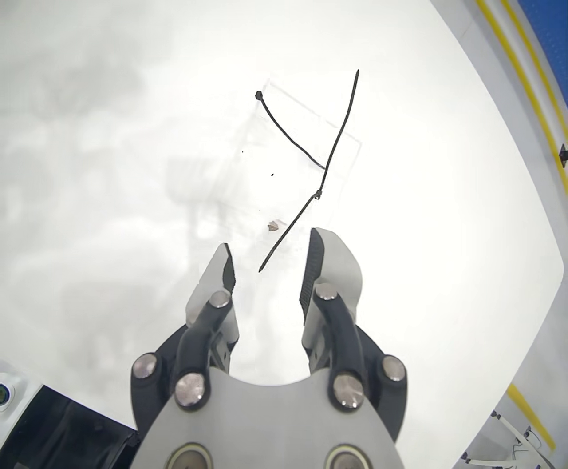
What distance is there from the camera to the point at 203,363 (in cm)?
6.2

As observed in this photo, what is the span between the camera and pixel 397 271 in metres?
0.26

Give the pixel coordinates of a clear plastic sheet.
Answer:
(285, 116)

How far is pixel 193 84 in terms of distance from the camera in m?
0.19

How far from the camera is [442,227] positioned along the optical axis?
280mm

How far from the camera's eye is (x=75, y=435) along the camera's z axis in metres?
0.41

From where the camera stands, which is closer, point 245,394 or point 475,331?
point 245,394

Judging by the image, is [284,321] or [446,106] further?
[446,106]

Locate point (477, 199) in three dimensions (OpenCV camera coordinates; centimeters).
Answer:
(28.9, -4.6, 29.7)

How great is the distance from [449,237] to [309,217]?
21.0 centimetres

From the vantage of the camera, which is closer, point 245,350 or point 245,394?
point 245,394

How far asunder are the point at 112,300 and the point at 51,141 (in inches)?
5.63

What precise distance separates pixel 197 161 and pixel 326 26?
20.6 centimetres

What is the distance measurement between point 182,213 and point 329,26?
25.5 centimetres

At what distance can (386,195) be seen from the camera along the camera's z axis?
9.93 inches

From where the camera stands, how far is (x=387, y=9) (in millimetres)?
241

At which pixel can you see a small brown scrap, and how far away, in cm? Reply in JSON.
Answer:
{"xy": [271, 226], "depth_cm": 21.7}

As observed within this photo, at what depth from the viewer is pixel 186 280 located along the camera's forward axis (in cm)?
19.8

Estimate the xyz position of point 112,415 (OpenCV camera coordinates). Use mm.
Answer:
(-158, 174, 187)
